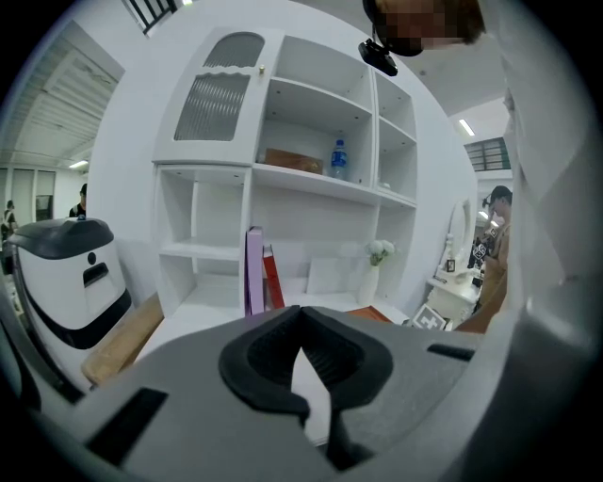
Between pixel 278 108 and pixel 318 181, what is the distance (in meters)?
0.380

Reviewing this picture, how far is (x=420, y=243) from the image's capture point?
88.9cm

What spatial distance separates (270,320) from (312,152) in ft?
2.328

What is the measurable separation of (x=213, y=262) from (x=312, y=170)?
0.597m

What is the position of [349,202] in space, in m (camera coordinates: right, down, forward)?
(0.261, -0.195, 0.741)

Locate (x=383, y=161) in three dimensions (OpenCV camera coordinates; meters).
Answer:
(0.485, -0.453, 0.705)

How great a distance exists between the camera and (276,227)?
0.675m

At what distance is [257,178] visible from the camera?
47.3cm

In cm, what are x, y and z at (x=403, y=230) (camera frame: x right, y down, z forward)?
(50.6, -4.1, 61.3)

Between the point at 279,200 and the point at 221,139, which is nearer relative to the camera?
the point at 221,139

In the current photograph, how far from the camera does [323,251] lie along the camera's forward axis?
2.490ft

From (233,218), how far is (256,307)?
1.331ft

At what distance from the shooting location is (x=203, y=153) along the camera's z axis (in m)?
0.292

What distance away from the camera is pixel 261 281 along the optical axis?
39.7cm

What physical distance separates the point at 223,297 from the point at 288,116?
2.736 ft

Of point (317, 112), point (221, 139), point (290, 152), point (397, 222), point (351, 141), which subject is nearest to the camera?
point (221, 139)

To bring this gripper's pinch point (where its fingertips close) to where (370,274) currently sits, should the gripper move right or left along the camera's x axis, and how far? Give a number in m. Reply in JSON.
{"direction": "right", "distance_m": 0.312}

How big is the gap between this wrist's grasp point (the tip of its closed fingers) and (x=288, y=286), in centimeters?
61.0

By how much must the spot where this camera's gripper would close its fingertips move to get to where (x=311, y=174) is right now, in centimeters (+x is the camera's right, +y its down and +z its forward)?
(2.1, -24.0, 28.3)

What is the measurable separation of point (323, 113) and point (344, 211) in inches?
18.90

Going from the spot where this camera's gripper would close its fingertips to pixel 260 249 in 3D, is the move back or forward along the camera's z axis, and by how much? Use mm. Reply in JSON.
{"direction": "forward", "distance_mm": 272}

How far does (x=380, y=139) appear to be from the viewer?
0.566 meters

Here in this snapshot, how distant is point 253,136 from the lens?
1.046 ft

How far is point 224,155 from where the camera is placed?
30.9 cm

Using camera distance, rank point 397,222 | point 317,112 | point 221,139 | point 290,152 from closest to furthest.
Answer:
point 221,139 → point 290,152 → point 317,112 → point 397,222

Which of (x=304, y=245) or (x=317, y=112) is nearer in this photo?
(x=317, y=112)

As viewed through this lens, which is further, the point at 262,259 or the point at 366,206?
the point at 366,206
